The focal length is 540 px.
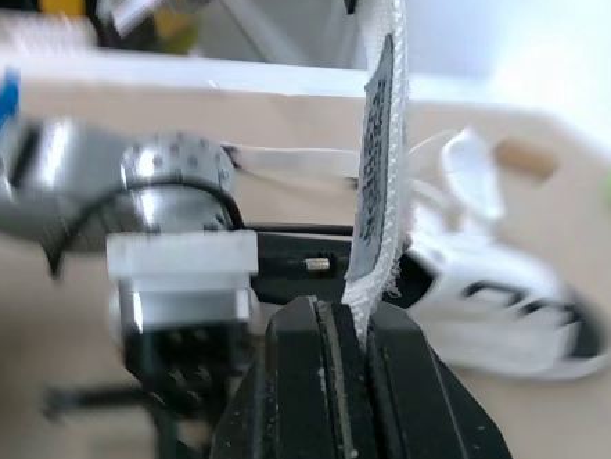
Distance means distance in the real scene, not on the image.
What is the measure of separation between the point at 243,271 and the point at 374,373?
14.4 cm

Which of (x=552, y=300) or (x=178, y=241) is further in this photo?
(x=552, y=300)

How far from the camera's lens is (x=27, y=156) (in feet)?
0.790

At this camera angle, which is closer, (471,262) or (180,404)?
(180,404)

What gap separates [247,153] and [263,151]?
0.017 m

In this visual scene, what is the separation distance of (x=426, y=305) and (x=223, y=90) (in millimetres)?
374

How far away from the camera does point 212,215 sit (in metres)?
0.242

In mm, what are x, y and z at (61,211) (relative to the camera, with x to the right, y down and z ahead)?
(-110, -8, 240)

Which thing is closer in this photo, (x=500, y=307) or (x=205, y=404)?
(x=205, y=404)

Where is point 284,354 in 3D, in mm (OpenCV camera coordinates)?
(-3, 16, 70)

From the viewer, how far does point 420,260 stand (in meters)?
0.292

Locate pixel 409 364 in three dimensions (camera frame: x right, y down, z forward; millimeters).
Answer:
(13, 17, 70)

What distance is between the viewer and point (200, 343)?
20.3cm

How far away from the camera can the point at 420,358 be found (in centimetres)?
7.1

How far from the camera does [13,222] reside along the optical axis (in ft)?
0.794

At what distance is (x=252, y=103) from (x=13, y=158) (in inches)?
13.70

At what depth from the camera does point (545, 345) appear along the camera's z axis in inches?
12.20

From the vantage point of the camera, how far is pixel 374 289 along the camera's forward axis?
0.083 metres

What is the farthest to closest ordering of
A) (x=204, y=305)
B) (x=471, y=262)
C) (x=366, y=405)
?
(x=471, y=262)
(x=204, y=305)
(x=366, y=405)

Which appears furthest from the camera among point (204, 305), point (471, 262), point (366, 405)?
point (471, 262)

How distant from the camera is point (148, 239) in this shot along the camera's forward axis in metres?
0.203

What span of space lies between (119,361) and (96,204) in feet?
0.247

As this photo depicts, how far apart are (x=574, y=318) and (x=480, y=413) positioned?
0.279 metres
